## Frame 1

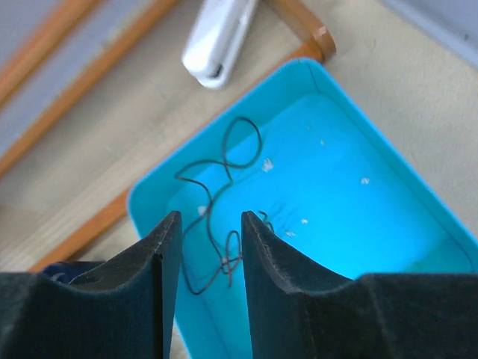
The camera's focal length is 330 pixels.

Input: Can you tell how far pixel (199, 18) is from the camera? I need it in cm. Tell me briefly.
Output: It's roughly 27.7cm from the lens.
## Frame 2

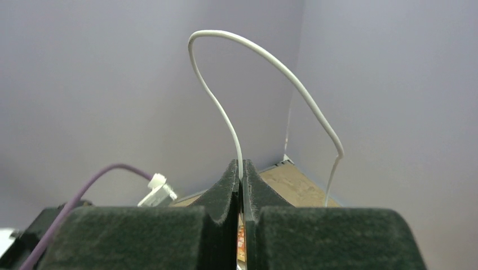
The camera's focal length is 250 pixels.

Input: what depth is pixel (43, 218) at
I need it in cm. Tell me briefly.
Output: Roughly 26.9cm.
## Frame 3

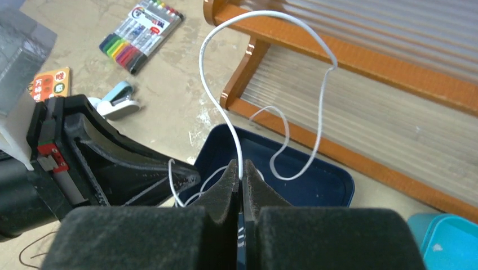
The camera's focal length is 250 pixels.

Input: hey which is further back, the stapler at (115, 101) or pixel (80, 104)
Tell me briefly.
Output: The more distant is the stapler at (115, 101).
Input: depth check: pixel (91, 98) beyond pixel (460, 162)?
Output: yes
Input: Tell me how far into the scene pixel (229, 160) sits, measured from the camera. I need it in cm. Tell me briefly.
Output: Maybe 35.5cm.
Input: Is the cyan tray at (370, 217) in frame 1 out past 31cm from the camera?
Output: no
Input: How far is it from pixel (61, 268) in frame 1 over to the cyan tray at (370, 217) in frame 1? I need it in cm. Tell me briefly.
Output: I get 26.4cm.
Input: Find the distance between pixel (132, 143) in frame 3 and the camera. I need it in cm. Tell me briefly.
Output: The camera is 20.0cm from pixel (132, 143) in frame 3.
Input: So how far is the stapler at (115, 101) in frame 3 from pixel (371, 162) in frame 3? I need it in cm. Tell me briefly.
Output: The distance is about 38.9cm.
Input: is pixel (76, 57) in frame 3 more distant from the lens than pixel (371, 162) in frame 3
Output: yes
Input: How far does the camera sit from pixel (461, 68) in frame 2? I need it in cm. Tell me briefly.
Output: I'd say 42.0cm.
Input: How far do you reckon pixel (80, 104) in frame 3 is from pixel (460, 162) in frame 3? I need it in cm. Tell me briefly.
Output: Estimated: 40.9cm.
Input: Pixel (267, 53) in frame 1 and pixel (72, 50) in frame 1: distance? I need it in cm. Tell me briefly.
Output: Estimated: 22.9cm.
